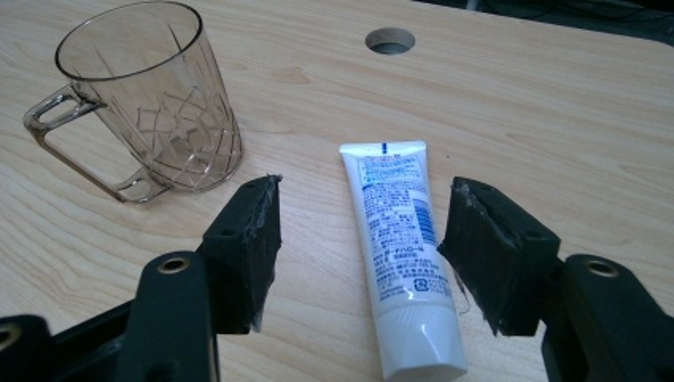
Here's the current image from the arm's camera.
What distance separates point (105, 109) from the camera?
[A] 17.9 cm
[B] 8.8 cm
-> A
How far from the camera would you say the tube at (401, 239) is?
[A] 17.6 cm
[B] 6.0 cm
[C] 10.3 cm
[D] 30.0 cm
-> A
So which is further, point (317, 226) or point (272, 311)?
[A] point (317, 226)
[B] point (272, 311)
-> A
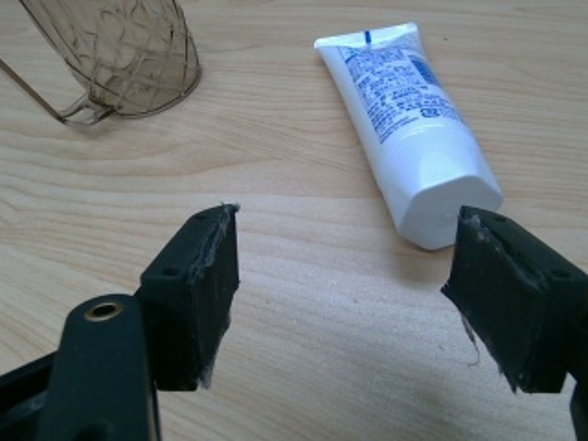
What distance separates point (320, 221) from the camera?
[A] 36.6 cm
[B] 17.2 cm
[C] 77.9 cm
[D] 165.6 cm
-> B
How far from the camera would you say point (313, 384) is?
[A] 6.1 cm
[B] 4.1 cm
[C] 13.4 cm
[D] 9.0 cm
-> C
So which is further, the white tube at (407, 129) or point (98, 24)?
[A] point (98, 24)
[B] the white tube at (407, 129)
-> A
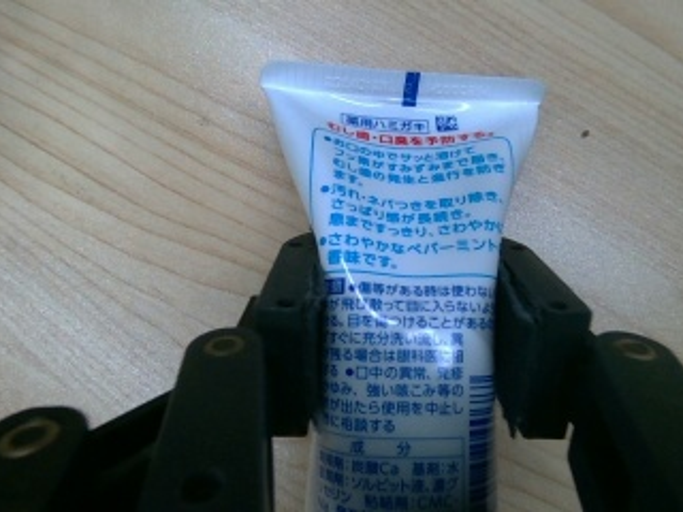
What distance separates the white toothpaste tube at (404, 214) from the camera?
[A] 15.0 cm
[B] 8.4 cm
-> B
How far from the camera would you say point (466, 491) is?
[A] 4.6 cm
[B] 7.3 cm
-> B
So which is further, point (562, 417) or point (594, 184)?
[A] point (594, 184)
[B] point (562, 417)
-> A
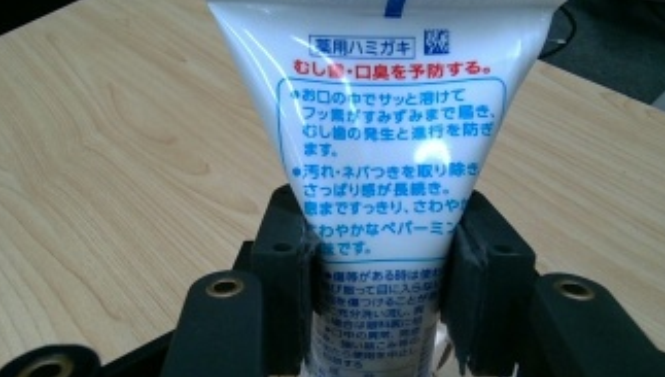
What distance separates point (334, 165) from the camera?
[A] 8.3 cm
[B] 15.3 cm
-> A
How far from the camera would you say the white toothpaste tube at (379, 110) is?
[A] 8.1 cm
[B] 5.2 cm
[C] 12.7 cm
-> A
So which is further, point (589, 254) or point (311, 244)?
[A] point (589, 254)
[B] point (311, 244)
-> A
